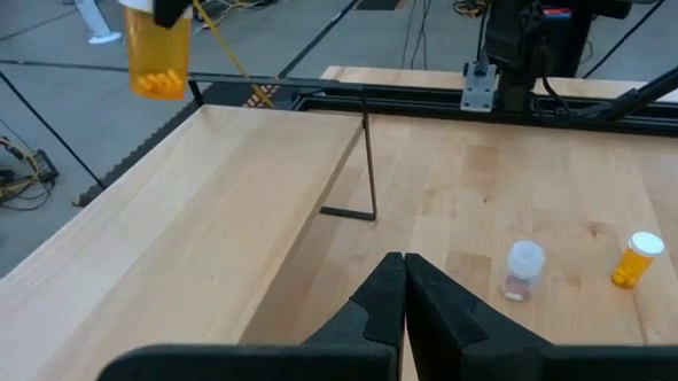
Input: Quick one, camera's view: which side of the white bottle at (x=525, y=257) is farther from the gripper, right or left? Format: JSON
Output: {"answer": "right"}
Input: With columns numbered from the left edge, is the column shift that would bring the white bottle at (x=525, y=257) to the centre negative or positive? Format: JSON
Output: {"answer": "negative"}
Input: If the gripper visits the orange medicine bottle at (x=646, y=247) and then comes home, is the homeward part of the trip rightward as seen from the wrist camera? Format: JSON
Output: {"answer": "no"}
